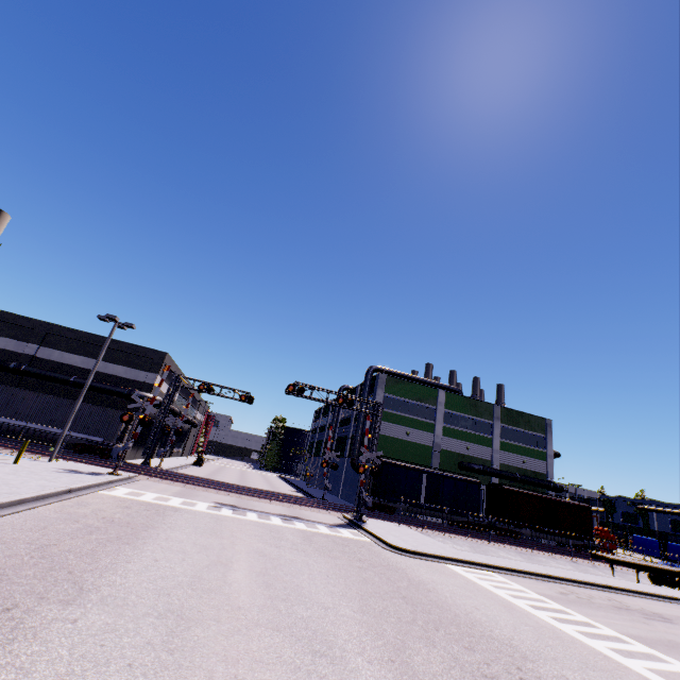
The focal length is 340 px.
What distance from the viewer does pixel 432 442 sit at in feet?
132

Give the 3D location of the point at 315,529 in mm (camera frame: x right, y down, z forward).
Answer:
(-1399, 10625, 19047)

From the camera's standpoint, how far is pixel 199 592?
25.8 ft

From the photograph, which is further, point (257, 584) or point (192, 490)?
point (192, 490)

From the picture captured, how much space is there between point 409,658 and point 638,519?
101 meters

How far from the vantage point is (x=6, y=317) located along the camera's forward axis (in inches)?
1291

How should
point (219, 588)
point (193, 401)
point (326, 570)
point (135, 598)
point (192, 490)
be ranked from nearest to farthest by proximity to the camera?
point (135, 598), point (219, 588), point (326, 570), point (192, 490), point (193, 401)

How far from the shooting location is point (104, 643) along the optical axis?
5328mm

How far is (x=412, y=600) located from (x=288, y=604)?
174 inches

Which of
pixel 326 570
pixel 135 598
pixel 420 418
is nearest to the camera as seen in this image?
pixel 135 598

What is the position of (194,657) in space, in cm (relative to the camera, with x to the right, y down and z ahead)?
(-233, 510, 546)

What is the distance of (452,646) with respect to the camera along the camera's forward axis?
7.86 meters

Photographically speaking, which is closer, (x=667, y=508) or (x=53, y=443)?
(x=53, y=443)

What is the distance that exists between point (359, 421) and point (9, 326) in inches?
1438

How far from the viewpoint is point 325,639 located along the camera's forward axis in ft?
22.8

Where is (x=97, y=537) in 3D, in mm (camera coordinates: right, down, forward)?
(-7258, 5892, 10164)

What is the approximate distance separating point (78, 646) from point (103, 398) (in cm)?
3379

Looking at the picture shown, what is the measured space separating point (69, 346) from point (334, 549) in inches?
1317

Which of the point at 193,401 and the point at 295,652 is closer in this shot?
the point at 295,652

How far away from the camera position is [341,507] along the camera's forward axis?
3114cm

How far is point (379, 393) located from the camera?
1585 inches

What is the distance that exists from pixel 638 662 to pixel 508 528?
27977 mm

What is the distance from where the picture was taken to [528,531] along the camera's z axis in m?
34.8
